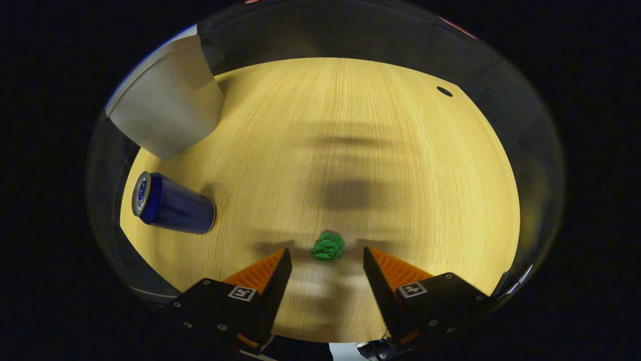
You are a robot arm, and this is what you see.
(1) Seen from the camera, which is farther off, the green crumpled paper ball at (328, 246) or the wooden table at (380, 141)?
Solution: wooden table
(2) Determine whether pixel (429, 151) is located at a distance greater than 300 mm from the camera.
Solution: No.
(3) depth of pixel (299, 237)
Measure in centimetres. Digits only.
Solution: 17
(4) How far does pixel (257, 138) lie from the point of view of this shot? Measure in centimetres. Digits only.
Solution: 24
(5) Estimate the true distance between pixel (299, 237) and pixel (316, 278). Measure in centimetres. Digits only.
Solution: 6
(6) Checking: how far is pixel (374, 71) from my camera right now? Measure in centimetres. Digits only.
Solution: 31
